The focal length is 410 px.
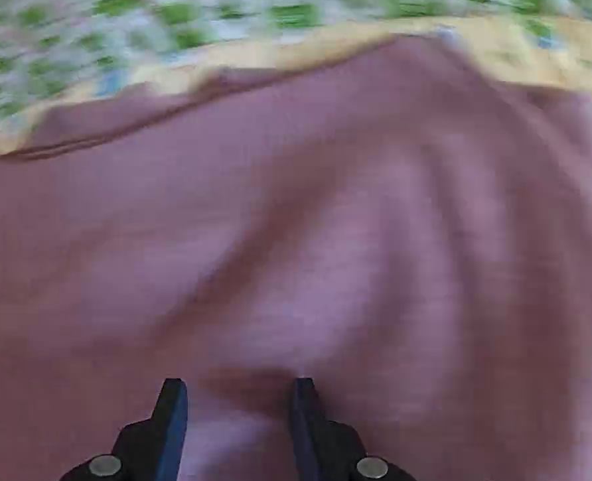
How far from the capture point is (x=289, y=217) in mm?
154

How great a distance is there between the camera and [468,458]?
0.323 feet

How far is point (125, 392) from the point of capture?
13.6 cm

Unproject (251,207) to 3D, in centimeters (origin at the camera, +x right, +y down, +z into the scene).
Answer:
(-1.8, -1.4, 16.6)

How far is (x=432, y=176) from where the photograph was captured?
0.14 m

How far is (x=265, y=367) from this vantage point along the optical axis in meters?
0.13

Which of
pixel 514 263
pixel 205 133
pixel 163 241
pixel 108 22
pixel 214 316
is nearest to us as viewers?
pixel 514 263

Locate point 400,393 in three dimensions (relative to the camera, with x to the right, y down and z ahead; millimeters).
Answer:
(33, 45, 114)

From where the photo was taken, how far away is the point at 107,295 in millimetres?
162

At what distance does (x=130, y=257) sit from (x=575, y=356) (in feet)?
0.57

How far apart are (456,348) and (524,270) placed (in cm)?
3.5

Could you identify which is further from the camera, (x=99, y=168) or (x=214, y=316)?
(x=99, y=168)

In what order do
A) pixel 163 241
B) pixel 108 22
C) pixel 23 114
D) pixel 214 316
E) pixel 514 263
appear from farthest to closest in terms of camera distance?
pixel 23 114 > pixel 108 22 > pixel 163 241 > pixel 214 316 > pixel 514 263

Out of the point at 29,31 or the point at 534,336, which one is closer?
the point at 534,336

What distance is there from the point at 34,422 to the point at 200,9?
26.7cm

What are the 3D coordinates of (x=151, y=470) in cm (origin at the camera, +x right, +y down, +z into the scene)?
(-2.9, 4.8, 7.2)

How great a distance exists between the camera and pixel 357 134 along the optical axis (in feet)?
0.55

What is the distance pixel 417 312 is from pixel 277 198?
0.07 metres

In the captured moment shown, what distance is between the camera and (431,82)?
0.17m

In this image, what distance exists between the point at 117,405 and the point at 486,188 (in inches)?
6.17

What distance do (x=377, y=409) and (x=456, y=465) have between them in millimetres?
31

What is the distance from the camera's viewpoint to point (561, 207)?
0.394 feet

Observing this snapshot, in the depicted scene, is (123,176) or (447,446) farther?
(123,176)
